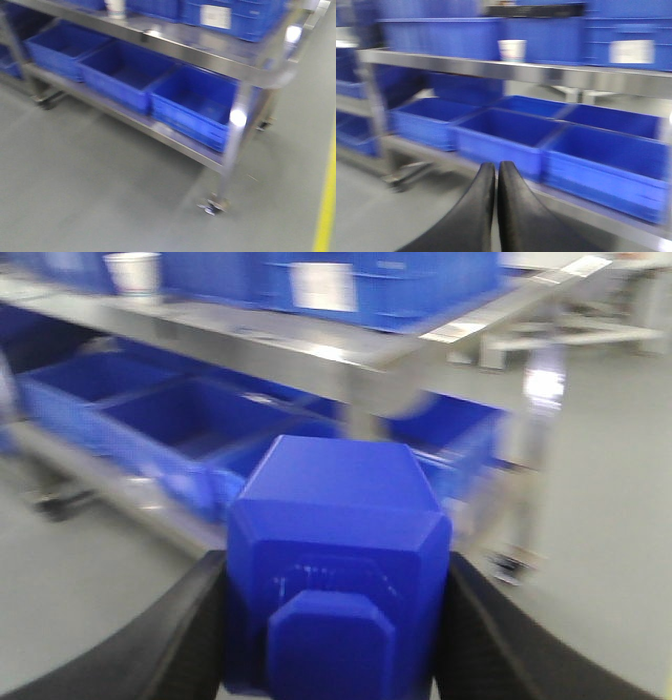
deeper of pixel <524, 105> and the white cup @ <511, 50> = Pixel <524, 105>
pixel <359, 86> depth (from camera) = 1.50 metres
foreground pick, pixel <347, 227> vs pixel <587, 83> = Pixel <587, 83>
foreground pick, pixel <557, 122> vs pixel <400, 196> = Pixel <557, 122>
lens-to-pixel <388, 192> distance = 1.65 metres
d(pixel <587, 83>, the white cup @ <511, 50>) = 0.31 metres
